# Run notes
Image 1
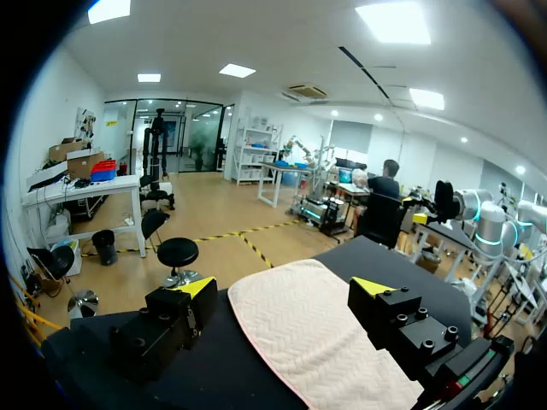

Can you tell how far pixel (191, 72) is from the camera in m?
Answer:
approx. 2.31 m
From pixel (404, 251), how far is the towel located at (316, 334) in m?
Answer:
approx. 2.12 m
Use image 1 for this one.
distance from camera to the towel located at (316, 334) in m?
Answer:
approx. 0.31 m
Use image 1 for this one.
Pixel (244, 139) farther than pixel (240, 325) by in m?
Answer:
approx. 3.36 m
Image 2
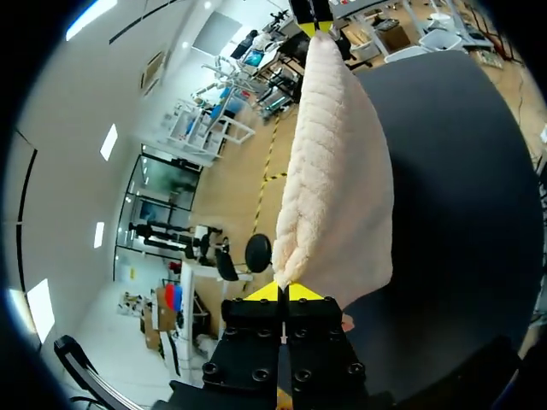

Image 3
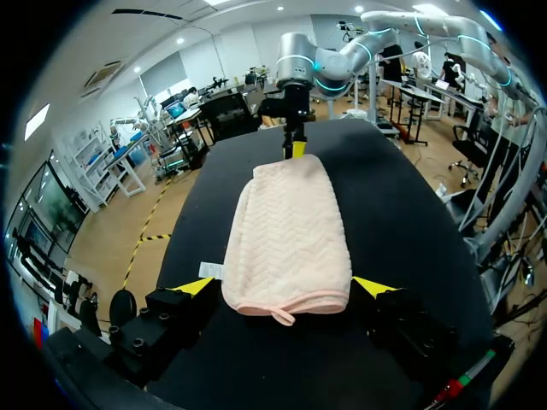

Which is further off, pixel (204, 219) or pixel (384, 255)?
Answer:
pixel (204, 219)
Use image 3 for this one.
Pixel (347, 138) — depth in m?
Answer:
approx. 0.55 m
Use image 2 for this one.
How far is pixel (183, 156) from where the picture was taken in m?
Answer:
approx. 3.59 m
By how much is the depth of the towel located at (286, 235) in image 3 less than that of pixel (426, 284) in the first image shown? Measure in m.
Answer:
0.19 m
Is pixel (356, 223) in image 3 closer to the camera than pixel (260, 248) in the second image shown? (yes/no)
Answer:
yes
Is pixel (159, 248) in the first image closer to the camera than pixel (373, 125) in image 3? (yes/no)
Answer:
no
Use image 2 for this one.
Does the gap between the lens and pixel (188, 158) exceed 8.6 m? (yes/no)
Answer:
no
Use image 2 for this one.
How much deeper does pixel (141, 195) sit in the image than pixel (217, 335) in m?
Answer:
approx. 1.60 m
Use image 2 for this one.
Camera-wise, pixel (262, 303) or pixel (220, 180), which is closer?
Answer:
pixel (262, 303)
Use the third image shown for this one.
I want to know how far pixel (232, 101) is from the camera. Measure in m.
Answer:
approx. 1.35 m
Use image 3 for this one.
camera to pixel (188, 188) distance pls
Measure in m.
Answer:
approx. 1.88 m
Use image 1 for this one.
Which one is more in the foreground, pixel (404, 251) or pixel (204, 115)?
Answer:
pixel (404, 251)
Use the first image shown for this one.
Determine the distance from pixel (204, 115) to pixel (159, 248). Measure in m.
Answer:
approx. 4.21 m
